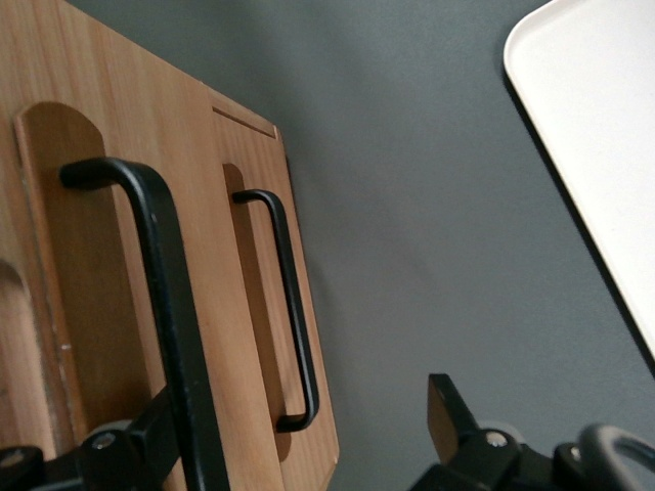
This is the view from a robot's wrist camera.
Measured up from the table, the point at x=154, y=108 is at 196 millimetres.
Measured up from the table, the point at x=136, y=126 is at 212 millimetres.
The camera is 370 millimetres above the table.
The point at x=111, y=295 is 249 millimetres above the table.
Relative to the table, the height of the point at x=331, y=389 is 0 millimetres.
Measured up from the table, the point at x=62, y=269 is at 267 millimetres.
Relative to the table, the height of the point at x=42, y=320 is 276 millimetres.
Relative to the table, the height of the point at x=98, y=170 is 262 millimetres.
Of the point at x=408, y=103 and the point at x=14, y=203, the point at x=408, y=103 is lower.
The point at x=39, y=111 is 261 millimetres above the table.
